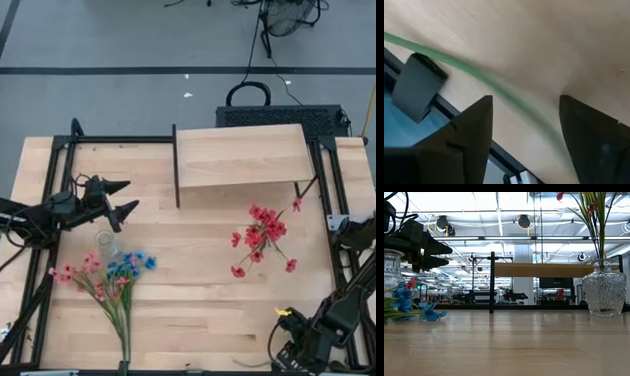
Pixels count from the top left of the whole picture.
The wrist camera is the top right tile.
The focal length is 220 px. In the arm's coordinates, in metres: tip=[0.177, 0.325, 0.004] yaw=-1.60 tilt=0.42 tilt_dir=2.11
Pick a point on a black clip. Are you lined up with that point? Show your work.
Black clip: at (419, 85)
Spot straight below the gripper: (528, 95)
Error right in the picture ≈ -0.064 m
Error up in the picture ≈ -0.004 m
Picture right, in the arm's axes = (cos(yaw), sin(yaw)) = (cos(-1.60), sin(-1.60)) = (-0.029, -1.000)
Picture up, in the arm's axes = (-sin(yaw), cos(yaw)) = (1.000, -0.029)
Move = error right × picture right + error up × picture up = -0.064 × (-0.029, -1.000) + (-0.004) × (1.000, -0.029) = (-0.002, 0.064) m
Goal = tip + move = (0.177, 0.325) + (-0.002, 0.064) = (0.175, 0.389) m
Distance to move = √((-0.002)² + 0.064²) = 0.064 m
Lined up (within 0.02 m)? 0.064 ≥ 0.02, so no
